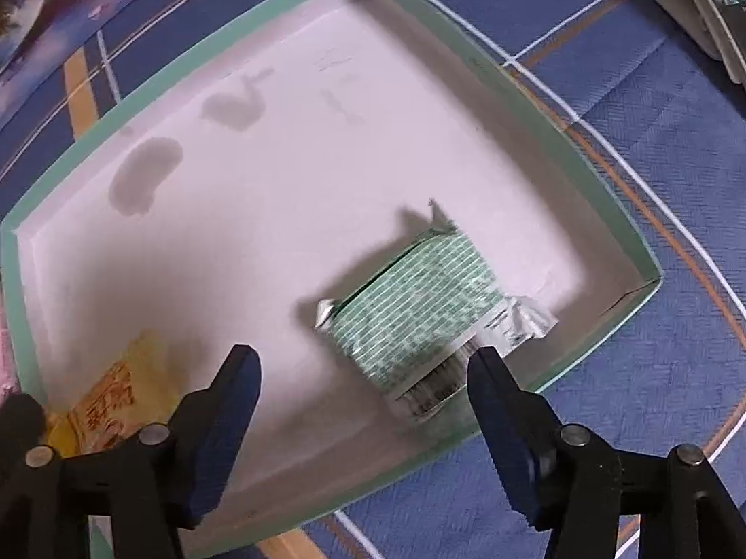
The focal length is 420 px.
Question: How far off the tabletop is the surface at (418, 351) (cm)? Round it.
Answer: 3 centimetres

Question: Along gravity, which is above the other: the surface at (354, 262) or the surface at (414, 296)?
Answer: The surface at (414, 296)

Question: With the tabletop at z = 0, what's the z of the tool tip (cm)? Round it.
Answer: 4 centimetres

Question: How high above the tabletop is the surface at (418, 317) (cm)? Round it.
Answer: 3 centimetres

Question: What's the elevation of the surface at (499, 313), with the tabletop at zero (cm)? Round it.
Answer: 3 centimetres

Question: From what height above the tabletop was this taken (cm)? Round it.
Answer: 17 centimetres

